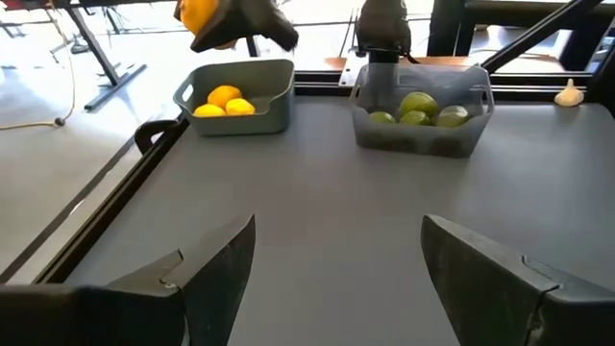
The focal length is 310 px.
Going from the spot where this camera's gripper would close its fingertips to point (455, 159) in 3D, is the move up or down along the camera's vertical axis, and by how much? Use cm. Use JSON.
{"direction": "up", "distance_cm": 4.4}

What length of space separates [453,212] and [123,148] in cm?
221.9

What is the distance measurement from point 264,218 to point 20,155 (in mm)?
2613

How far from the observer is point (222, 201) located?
449 mm

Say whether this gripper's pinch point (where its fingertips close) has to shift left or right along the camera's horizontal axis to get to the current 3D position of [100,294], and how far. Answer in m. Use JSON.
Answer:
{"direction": "left", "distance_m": 0.038}

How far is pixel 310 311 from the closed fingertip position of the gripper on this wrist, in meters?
0.247

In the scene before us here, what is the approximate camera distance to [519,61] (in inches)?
24.42

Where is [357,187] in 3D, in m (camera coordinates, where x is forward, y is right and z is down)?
(0.439, 0.067, 0.017)

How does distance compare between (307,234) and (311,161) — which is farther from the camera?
(311,161)

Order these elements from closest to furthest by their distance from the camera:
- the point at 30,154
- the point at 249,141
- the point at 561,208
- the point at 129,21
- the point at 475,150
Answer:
the point at 561,208, the point at 475,150, the point at 249,141, the point at 30,154, the point at 129,21

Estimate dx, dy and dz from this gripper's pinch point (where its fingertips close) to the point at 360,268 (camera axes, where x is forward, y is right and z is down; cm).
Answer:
(24.3, 4.7, 8.6)

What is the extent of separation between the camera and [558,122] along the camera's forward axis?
49.1cm

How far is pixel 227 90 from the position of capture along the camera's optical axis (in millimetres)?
577

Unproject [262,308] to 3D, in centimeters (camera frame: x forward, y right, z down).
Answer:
(33.1, -5.1, 14.2)

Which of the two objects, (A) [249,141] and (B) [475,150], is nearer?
(B) [475,150]

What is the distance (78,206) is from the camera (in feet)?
5.644

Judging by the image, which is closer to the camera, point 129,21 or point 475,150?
point 475,150

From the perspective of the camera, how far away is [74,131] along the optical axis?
2298 millimetres

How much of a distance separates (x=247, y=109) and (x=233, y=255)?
19.22 inches

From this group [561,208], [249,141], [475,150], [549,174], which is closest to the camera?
[561,208]

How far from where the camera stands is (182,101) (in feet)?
1.808

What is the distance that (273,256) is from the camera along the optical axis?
1.233 ft

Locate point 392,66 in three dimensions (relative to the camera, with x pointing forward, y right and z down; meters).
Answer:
(0.504, 0.134, -0.178)

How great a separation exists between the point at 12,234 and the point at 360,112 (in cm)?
205.2

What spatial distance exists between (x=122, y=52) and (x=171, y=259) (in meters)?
3.974

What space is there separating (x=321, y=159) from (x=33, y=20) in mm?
4545

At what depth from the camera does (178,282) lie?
0.062 m
